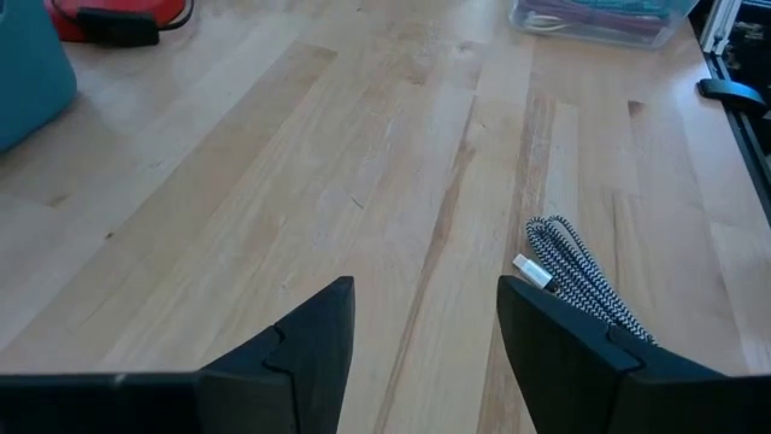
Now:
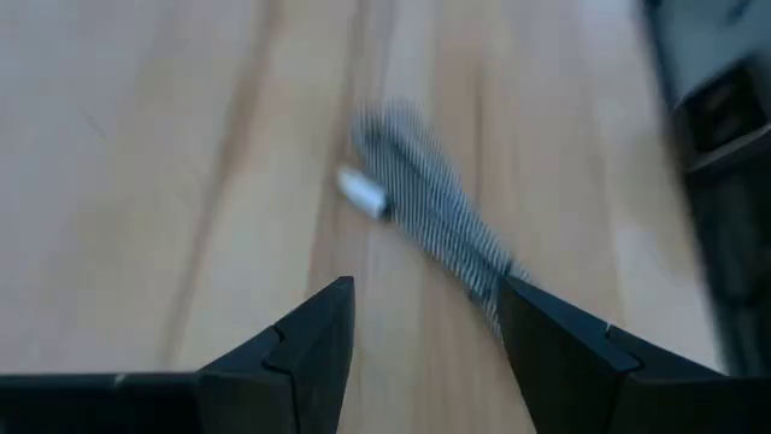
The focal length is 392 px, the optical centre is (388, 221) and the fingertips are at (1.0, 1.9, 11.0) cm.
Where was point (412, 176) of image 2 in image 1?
[568, 263]
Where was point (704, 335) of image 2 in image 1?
out of view
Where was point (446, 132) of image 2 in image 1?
[592, 237]
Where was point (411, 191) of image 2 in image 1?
[570, 274]
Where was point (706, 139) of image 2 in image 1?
out of view
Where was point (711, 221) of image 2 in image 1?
out of view
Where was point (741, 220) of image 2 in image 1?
out of view
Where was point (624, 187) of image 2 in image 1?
[746, 304]
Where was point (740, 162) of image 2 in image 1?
out of view
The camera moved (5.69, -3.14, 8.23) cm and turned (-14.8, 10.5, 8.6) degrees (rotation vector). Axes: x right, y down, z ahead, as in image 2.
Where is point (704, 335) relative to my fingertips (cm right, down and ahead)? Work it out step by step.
Same point in image 1: out of view, so can't triangulate
Depth by eye ≈ 18.8 cm
Right of the camera ≈ 15.4 cm
Down from the camera ≈ 5.6 cm
Offset = (right, down, depth) − fingertips = (15.4, 5.6, 18.8) − (1.0, 1.9, 11.0) = (14.4, 3.7, 7.8) cm
Between the fingers? no
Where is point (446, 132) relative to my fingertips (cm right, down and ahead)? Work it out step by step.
Same point in image 1: (592, 237)
Lens distortion: small
Corrected for the turn = (592, 237) rotated by (14.8, -10.5, -8.6) degrees = (505, 113)
Shift in x = 505 − 446 = 59 px
Pixels from centre = 505 − 388 = 117 px
Depth = (focal length × move right − pixels from centre × move ahead) / shift = (392 × 5.69 − 117 × 8.23) / 59 = (2230.48 − 962.91) / 59 = 1267.57 / 59 = 21.5 cm
Right of the camera = (x − centre x) × depth / focal length = (446 − 388) × 21.5 / 392 = 3.2 cm
Down from the camera = (y − centre y) × depth / focal length = (132 − 221) × 21.5 / 392 = -4.9 cm
Offset = (right, down, depth) − fingertips = (3.2, -4.9, 21.5) − (1.0, 1.9, 11.0) = (2.2, -6.8, 10.5) cm
Between the fingers? no
